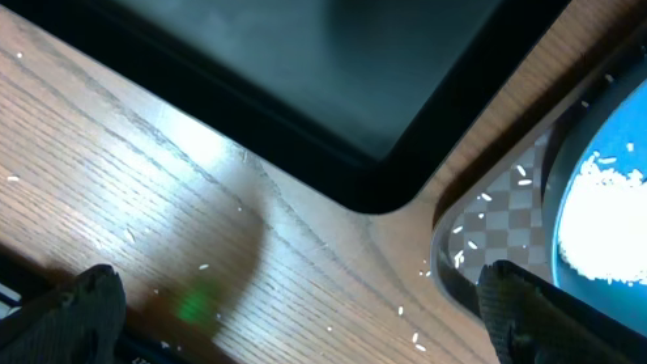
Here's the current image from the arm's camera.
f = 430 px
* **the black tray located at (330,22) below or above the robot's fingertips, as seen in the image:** Above.
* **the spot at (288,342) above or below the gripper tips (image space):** Below.
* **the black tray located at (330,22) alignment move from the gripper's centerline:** 1.7 centimetres right and 2.9 centimetres up.
